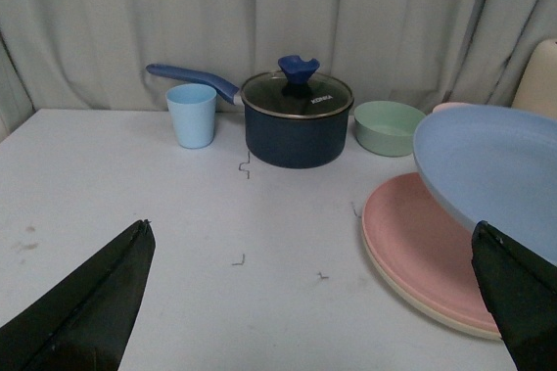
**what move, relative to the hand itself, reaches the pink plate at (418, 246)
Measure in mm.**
right 160, down 251, forward 242

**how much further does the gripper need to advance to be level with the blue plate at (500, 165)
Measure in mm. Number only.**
256

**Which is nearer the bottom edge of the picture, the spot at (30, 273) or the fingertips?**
the spot at (30, 273)

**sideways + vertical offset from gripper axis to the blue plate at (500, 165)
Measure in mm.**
right 231, down 152

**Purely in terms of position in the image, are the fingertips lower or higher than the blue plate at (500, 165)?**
lower

